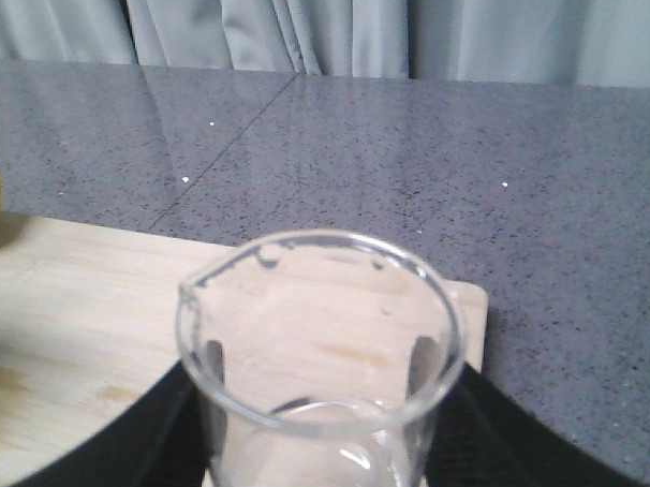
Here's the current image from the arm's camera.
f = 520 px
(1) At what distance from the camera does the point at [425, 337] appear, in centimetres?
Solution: The camera is 10.6 cm from the point at [425, 337].
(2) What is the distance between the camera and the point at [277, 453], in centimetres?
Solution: Its depth is about 9.0 cm.
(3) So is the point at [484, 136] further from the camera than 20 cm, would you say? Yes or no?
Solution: Yes.
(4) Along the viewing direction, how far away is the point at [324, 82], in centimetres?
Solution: Maybe 54.2 cm.
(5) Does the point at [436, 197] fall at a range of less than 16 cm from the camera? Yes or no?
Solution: No.
